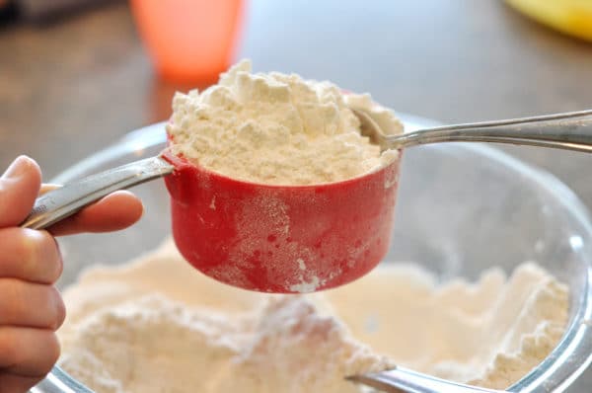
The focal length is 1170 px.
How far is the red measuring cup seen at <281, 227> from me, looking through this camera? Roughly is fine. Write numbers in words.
Sixteen inches.

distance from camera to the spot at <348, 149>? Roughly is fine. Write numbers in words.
Sixteen inches.

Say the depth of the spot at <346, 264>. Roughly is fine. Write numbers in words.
Seventeen inches.

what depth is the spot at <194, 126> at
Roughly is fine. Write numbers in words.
Seventeen inches.

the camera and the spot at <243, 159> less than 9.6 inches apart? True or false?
False.

